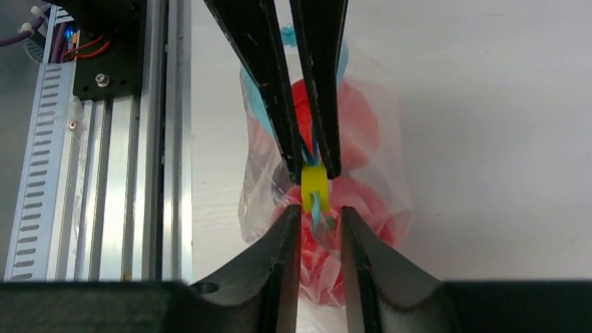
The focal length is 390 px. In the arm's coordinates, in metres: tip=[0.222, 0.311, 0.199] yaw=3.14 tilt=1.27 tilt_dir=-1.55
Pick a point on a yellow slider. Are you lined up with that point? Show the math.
Yellow slider: at (315, 188)
Spot straight below the gripper: (340, 274)
Error right in the picture ≈ 0.000 m
Error up in the picture ≈ 0.003 m
Picture right, in the arm's axes = (cos(yaw), sin(yaw)) = (cos(3.14), sin(3.14)) = (-1.000, 0.002)
Picture up, in the arm's axes = (-sin(yaw), cos(yaw)) = (-0.002, -1.000)
Move = error right × picture right + error up × picture up = 0.000 × (-1.000, 0.002) + 0.003 × (-0.002, -1.000) = (0.000, -0.003) m
Target = tip + move = (0.222, 0.311) + (0.000, -0.003) = (0.222, 0.308) m
Distance to move = √(0.000² + (-0.003)²) = 0.003 m
Lined up (within 0.02 m)? 0.003 < 0.02, so yes
